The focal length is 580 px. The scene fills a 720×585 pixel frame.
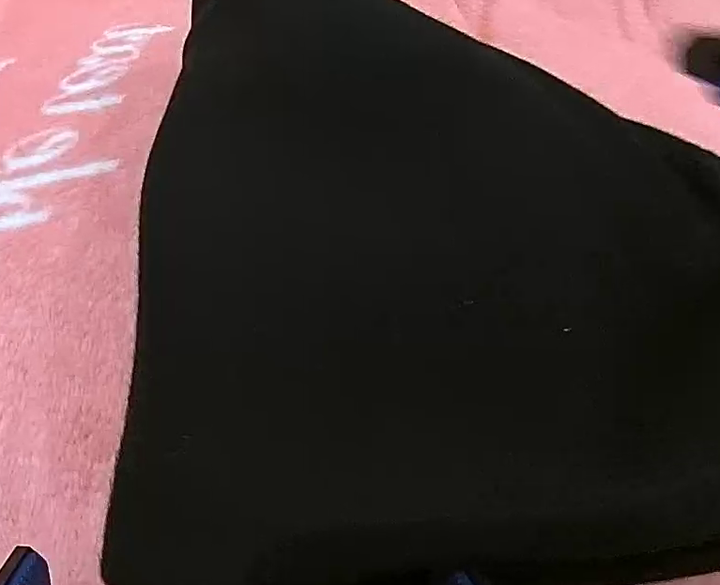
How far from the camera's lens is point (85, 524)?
0.138m

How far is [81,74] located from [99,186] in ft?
0.285

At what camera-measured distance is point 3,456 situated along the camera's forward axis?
14.1 cm

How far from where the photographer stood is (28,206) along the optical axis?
188mm

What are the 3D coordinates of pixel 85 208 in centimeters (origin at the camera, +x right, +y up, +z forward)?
(-9.5, 3.3, 19.2)

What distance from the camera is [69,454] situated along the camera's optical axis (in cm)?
14.6

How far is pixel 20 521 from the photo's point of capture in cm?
13.5

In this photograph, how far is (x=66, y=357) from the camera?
15.9cm

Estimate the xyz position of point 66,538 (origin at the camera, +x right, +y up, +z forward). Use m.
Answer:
(-0.080, -0.066, 0.136)

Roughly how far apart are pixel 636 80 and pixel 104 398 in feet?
1.301

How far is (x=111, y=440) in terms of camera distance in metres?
0.150

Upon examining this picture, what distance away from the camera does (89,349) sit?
0.531ft

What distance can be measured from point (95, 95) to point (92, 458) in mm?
169

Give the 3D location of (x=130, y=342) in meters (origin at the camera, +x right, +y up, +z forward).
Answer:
(-0.068, -0.014, 0.166)

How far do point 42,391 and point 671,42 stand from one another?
499 mm

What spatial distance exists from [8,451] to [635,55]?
1.512 ft

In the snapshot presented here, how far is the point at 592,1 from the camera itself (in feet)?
1.347
